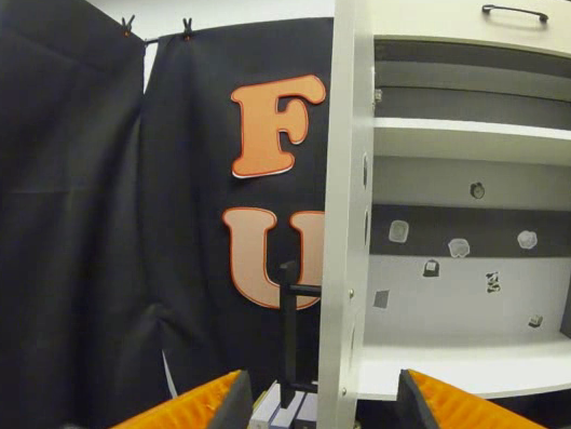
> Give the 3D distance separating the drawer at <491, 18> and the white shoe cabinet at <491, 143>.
9.5 in
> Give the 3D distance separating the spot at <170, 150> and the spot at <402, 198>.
27.7 in
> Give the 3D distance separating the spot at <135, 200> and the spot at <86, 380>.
24.2 in
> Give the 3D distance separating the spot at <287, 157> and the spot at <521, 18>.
28.3 in
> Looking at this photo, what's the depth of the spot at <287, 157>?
38.1 in
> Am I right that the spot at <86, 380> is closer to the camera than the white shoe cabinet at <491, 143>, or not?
no
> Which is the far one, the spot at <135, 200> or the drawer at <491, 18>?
the spot at <135, 200>
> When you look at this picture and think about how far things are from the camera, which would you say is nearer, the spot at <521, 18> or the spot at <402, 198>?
the spot at <521, 18>
